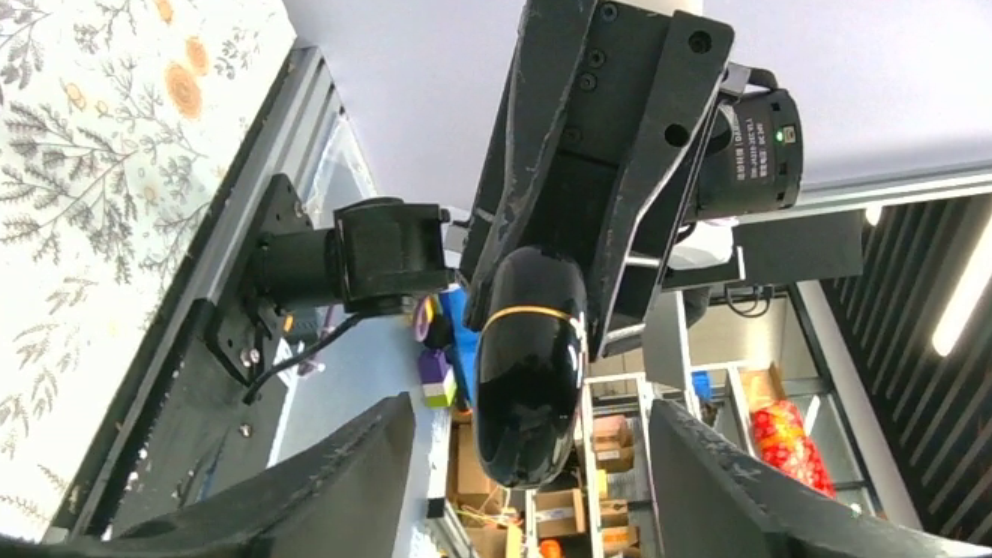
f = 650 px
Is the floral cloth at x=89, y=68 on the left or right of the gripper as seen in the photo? left
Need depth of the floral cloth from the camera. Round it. roughly 37 cm
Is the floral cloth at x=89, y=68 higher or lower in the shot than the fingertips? higher
